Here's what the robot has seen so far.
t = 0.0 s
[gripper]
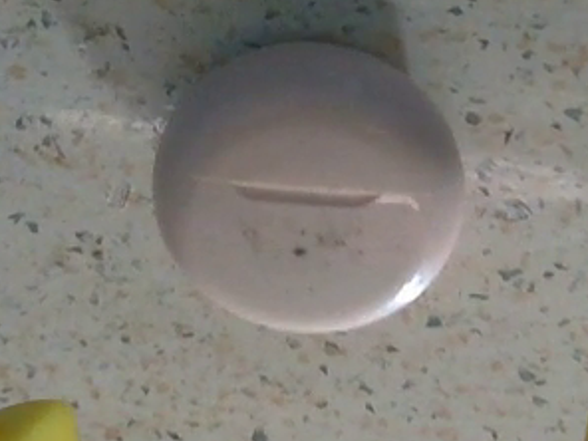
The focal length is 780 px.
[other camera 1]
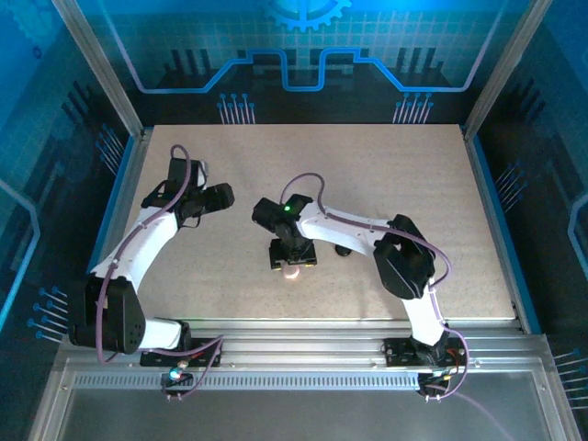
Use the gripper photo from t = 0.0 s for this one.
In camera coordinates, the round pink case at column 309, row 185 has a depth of 11.6 cm.
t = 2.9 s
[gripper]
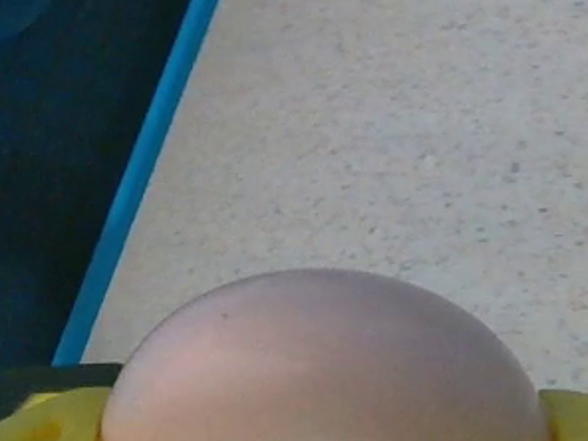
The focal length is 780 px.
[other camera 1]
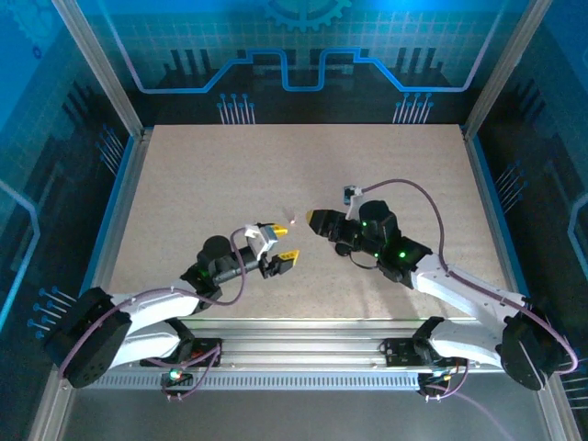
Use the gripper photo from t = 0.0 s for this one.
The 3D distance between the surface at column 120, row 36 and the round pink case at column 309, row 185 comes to 4.1 cm.
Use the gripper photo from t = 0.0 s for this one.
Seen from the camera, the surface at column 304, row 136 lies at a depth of 11.4 cm.
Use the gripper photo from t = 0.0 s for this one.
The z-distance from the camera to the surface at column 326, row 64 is 11.5 cm.
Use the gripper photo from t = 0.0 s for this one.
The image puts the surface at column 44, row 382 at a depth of 17.0 cm.
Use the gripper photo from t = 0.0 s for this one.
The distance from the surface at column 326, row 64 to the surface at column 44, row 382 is 9.8 cm.
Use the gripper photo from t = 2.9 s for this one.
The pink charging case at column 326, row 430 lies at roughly 7.4 cm from the camera.
